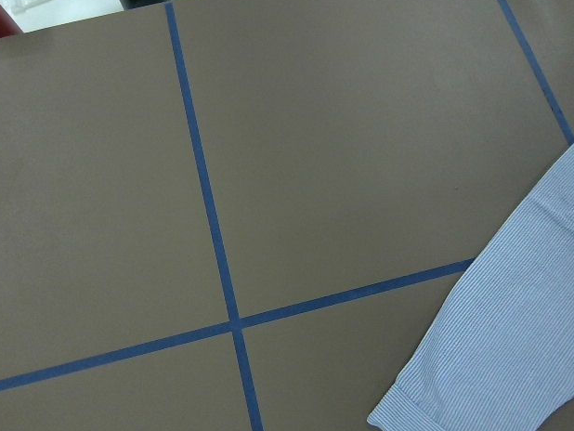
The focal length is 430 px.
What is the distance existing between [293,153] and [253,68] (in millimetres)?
119

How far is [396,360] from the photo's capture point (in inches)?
16.26

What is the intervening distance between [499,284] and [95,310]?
1.323 feet

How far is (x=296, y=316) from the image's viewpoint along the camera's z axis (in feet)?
1.397

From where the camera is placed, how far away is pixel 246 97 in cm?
49.8

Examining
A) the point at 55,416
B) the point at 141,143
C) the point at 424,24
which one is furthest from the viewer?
the point at 424,24

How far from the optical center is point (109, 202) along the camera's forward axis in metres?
0.462

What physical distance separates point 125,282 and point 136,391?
4.13 inches

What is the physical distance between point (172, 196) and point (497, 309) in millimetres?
350

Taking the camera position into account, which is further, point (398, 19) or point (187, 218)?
point (398, 19)

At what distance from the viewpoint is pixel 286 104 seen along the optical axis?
495 mm

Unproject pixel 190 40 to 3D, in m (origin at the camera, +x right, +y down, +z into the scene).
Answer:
(-0.116, -0.211, 0.521)

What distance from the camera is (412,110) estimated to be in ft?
1.613

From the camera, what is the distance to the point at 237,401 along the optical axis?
403 mm

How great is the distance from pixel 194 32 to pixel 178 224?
0.241 meters

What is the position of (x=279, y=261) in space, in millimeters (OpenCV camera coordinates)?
(-8, 47, 442)

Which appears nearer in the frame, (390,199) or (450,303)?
(450,303)

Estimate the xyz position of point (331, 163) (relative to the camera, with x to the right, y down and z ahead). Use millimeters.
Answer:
(48, -56, 473)

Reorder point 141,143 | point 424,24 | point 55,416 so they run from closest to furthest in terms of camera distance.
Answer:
1. point 55,416
2. point 141,143
3. point 424,24

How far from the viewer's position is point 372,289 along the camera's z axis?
43.3 cm

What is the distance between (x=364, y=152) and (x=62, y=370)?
377 millimetres

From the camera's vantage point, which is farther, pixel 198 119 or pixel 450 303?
pixel 198 119

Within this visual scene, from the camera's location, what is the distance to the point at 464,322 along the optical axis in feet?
1.376
